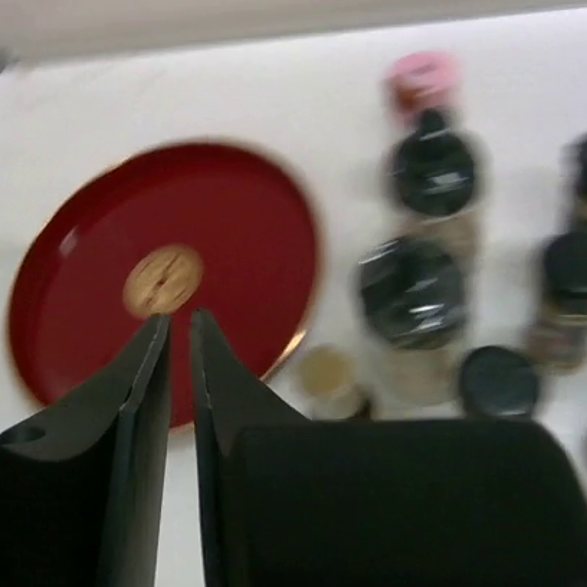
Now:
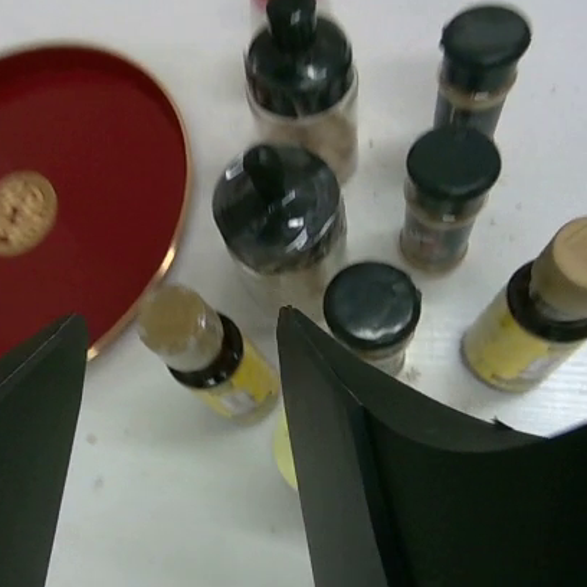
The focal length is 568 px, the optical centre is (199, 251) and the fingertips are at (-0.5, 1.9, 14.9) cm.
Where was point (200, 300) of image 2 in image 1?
[348, 362]
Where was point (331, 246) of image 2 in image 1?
[456, 333]
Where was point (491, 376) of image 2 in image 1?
out of view
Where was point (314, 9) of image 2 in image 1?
[453, 123]
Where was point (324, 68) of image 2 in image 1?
[459, 174]
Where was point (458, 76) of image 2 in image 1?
[586, 189]
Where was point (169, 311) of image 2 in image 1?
[321, 367]
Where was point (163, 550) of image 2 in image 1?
out of view
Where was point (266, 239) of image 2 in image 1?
[401, 318]
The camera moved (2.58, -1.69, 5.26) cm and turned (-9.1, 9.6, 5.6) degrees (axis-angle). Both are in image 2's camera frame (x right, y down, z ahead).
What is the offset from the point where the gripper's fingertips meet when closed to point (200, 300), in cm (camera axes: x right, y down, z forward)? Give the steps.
Same point in image 1: (348, 362)
Lens distortion: small
Without the rotation = (348, 362) rotated by (9.1, -9.6, -5.6) degrees = (253, 259)
Shift in x = 253 - 200 = 53 px
Pixels from centre = 253 - 199 = 54 px
Depth = (focal length × move right - pixels from centre × move ahead) / shift = (568 × 2.58 - 54 × 5.26) / 53 = (1465.44 - 284.04) / 53 = 1181.4 / 53 = 22.3 cm
Right of the camera = (x - centre x) × depth / focal length = (200 - 199) × 22.3 / 568 = 0.0 cm
Down from the camera = (y - centre y) × depth / focal length = (300 - 251) × 22.3 / 568 = 1.9 cm
Offset = (right, down, depth) - fingertips = (0.0, 1.9, 22.3) - (-0.5, 1.9, 14.9) = (0.5, 0.0, 7.4) cm
If I closed now, would that point be between the fingertips? no
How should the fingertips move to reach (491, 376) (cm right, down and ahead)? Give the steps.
Same point in image 1: out of view, so can't triangulate
Depth by eye ≈ 29.0 cm
Right of the camera ≈ 15.1 cm
Down from the camera ≈ 6.5 cm
Offset = (right, down, depth) - fingertips = (15.1, 6.5, 29.0) - (-0.5, 1.9, 14.9) = (15.6, 4.6, 14.1) cm
If I closed now, would that point be between the fingertips? no
